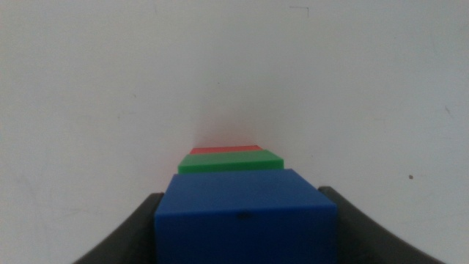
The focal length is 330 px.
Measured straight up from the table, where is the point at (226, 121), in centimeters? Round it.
0
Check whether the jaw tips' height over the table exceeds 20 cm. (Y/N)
N
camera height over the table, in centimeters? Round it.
25
